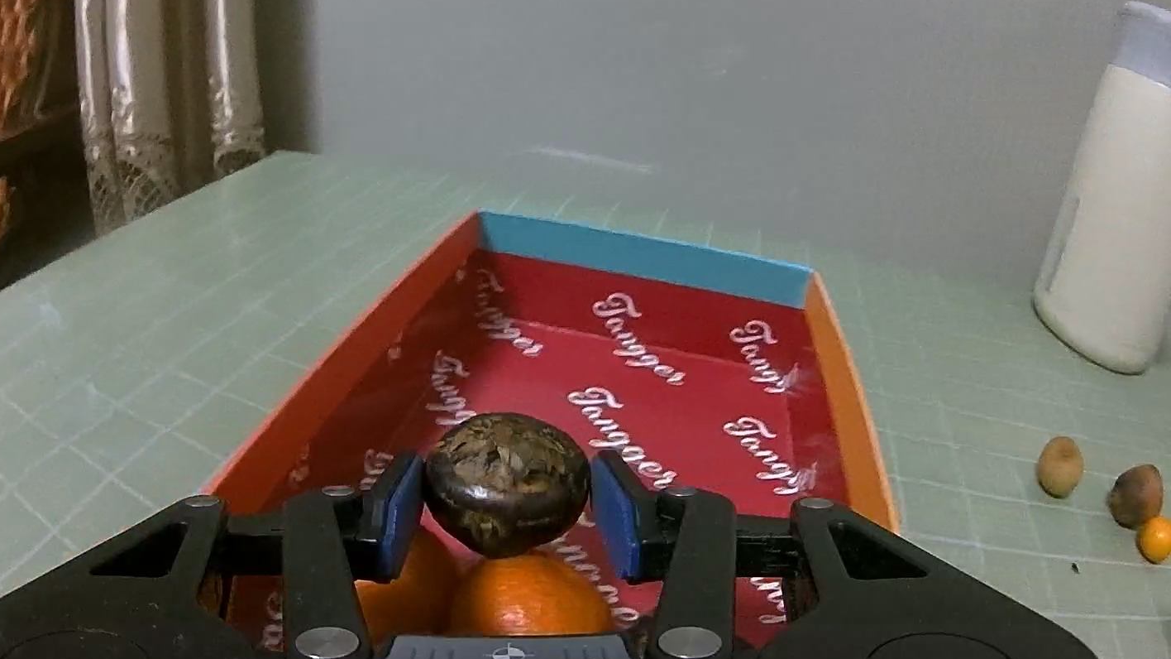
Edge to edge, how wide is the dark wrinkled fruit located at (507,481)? 3.3 centimetres
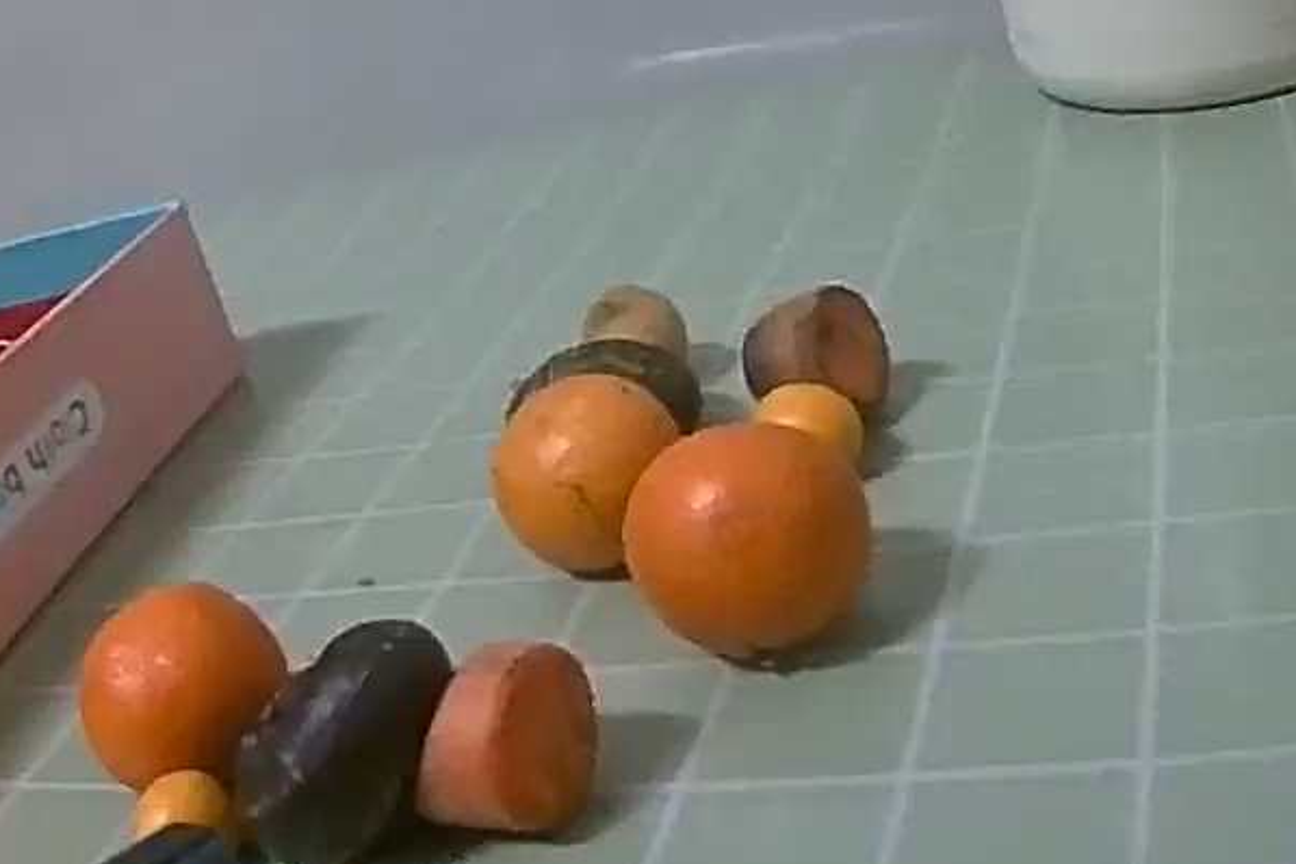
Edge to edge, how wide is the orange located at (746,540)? 4.1 centimetres
